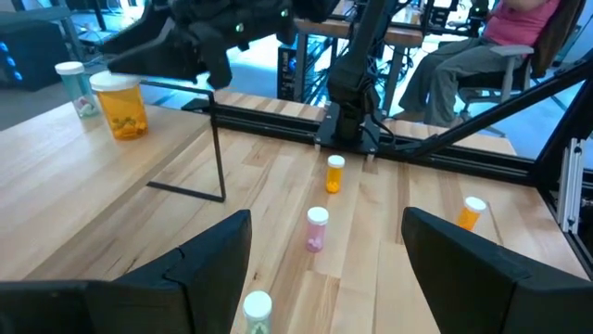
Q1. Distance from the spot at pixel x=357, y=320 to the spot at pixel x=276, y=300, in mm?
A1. 94 mm

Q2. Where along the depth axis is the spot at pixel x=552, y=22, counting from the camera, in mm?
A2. 1516 mm

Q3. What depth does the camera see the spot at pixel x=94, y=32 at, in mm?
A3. 3522 mm

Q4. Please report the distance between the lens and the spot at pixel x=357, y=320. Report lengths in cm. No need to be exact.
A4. 33 cm

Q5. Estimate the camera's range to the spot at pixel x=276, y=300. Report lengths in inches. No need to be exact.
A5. 14 in

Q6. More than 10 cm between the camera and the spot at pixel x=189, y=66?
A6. yes

